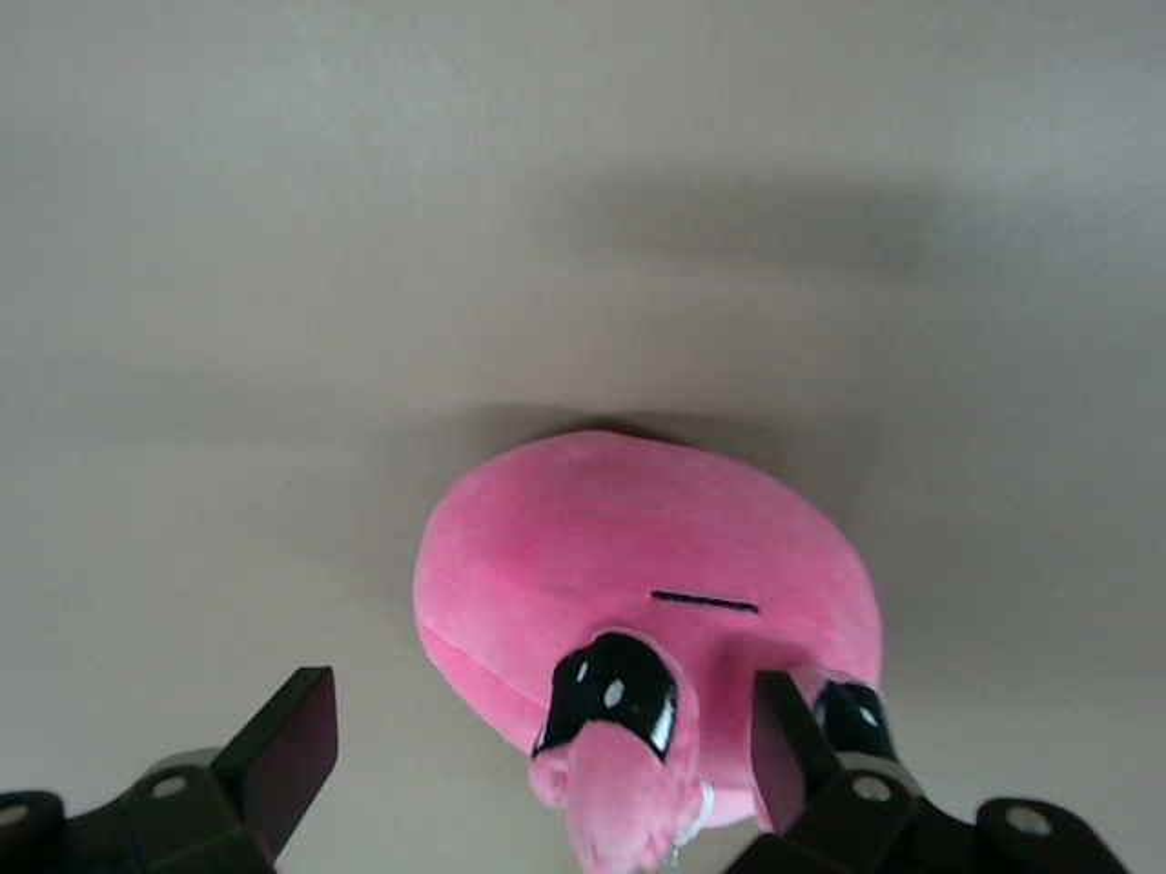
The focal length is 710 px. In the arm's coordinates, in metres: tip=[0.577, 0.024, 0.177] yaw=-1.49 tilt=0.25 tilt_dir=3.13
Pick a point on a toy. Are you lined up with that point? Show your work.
Toy: at (609, 583)
Going straight down, the gripper lands at: (560, 578)
Offset right in the picture ≈ 0.015 m
Offset up in the picture ≈ 0.000 m
Picture right, in the arm's axes = (cos(yaw), sin(yaw)) = (cos(-1.49), sin(-1.49)) = (0.081, -0.997)
Picture up, in the arm's axes = (-sin(yaw), cos(yaw)) = (0.997, 0.081)
Move = offset right × picture right + offset up × picture up = 0.015 × (0.081, -0.997) + 0.000 × (0.997, 0.081) = (0.001, -0.015) m
New position = tip + move = (0.577, 0.024) + (0.001, -0.015) = (0.578, 0.009) m
Length of the move = √(0.001² + (-0.015)²) = 0.015 m
Lined up (within 0.02 m)? 0.015 < 0.02, so yes
